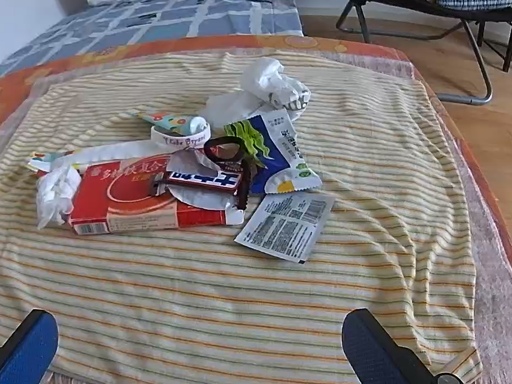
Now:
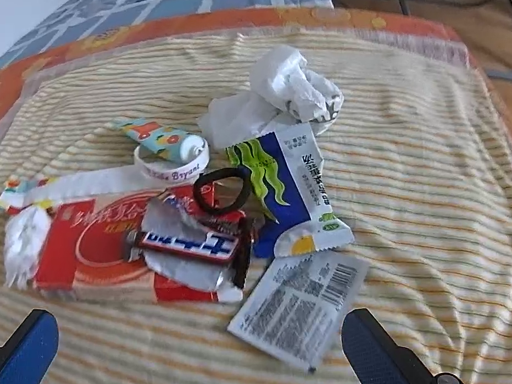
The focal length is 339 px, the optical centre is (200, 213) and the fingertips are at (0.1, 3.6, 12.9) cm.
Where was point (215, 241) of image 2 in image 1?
[224, 176]
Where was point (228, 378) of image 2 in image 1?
[239, 276]
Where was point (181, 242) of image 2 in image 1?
[199, 177]
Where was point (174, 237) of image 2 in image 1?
[193, 174]
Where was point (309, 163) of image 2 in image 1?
[286, 135]
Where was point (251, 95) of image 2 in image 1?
[240, 93]
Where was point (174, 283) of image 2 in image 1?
[193, 208]
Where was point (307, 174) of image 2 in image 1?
[286, 142]
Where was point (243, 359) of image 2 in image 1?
[248, 262]
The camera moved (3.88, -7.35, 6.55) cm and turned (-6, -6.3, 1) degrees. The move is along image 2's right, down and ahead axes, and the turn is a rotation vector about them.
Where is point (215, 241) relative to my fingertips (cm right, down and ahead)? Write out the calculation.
In image 1: (224, 176)
Lens distortion: small
With the camera's turn undone = (224, 176) rotated by (6, 6.3, -1) degrees = (262, 138)
Disparity in y = 138 - 241 = -103 px
Pixels from centre = 138 - 213 = -75 px
Depth = (focal length × move down - pixels from centre × move ahead) / disparity = (339 × (-7.35) - (-75) × 6.55) / (-103) = (-2491.65 - (-491.25)) / (-103) = -2000.4 / (-103) = 19.4 cm
Right of the camera = (x - centre x) × depth / focal length = (215 - 200) × 19.4 / 339 = 0.9 cm
Down from the camera = (y - centre y) × depth / focal length = (241 - 213) × 19.4 / 339 = 1.6 cm
Offset = (right, down, depth) - fingertips = (0.9, 1.6, 19.4) - (0.1, 3.6, 12.9) = (0.8, -2.0, 6.5) cm
If I closed now, would that point be between the fingertips? no
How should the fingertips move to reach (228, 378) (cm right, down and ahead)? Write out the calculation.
In image 1: (239, 276)
Lens distortion: too large to triangulate
Estimated depth ≈ 17.6 cm
Right of the camera ≈ 1.6 cm
Down from the camera ≈ 9.4 cm
Offset = (right, down, depth) - fingertips = (1.6, 9.4, 17.6) - (0.1, 3.6, 12.9) = (1.5, 5.8, 4.7) cm
If I closed now, would that point be between the fingertips? no
